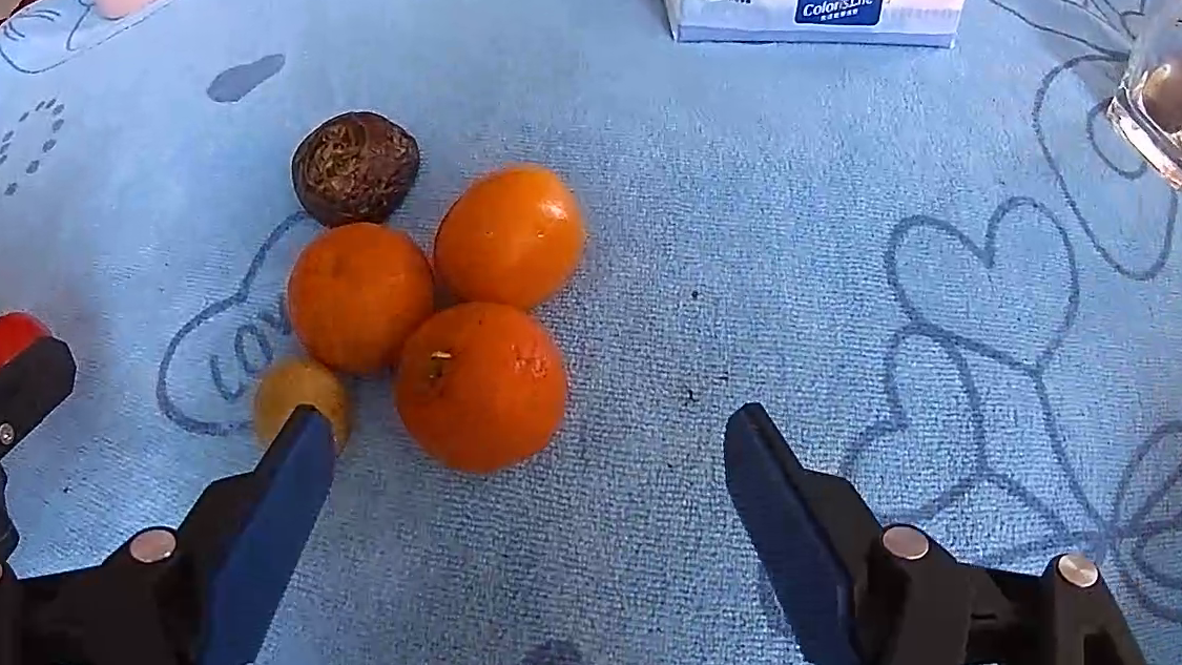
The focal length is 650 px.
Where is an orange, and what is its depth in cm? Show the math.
Pixel: (480, 377)
Edge pixels: (401, 418), (559, 352)
Size in pixels = √((559 − 401)² + (418 − 352)²) = 171 px
True size ≈ 3.7 cm
Depth = focal length × true size / size in pixels = 650 × 3.7 / 171 = 14.1 cm
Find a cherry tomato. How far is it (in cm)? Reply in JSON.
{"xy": [7, 335], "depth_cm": 14.1}
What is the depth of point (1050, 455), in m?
0.122
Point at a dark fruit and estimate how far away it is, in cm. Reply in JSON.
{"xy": [358, 164], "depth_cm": 18.3}
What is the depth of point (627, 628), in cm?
12.1
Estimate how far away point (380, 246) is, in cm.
15.5
